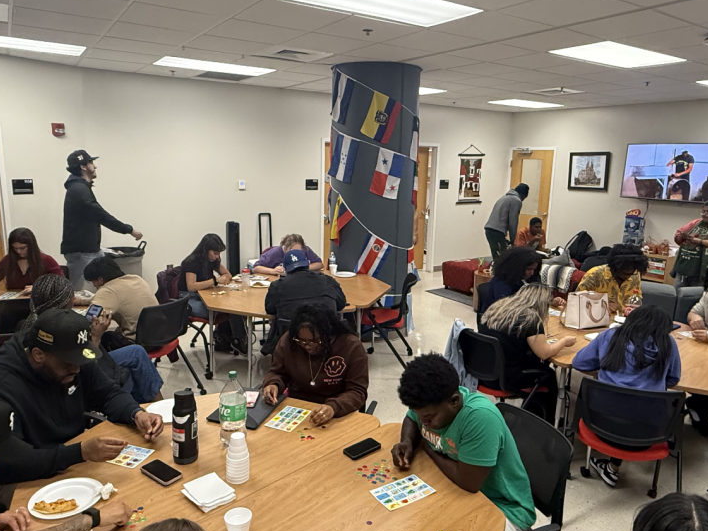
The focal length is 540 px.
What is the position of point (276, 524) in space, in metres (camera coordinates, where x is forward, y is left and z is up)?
(1.87, 0.27, -0.90)

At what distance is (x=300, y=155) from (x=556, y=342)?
571cm

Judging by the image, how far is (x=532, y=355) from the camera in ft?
12.7

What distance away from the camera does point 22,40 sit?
204 inches

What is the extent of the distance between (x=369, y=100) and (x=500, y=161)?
5.94m

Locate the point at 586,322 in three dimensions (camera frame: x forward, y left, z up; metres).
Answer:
(4.27, -1.85, -0.45)

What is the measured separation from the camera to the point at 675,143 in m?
8.31

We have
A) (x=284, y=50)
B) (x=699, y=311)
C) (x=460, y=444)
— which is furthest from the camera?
(x=284, y=50)

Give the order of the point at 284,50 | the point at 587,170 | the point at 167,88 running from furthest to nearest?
the point at 587,170
the point at 167,88
the point at 284,50

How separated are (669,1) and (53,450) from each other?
411 cm

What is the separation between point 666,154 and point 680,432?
647 cm

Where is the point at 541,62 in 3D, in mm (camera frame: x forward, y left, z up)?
(5422, -1885, 2037)

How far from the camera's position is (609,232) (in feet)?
30.9

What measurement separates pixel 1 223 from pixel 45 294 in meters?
3.36

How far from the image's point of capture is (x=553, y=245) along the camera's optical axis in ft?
34.0

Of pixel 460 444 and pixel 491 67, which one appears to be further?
pixel 491 67

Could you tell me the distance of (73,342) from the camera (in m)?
2.21

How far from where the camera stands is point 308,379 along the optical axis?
121 inches

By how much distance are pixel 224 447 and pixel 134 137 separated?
5.88 m

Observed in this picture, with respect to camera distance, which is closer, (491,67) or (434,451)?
(434,451)

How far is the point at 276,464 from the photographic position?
2233mm

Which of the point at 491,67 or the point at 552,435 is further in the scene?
the point at 491,67

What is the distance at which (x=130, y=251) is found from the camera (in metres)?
6.93
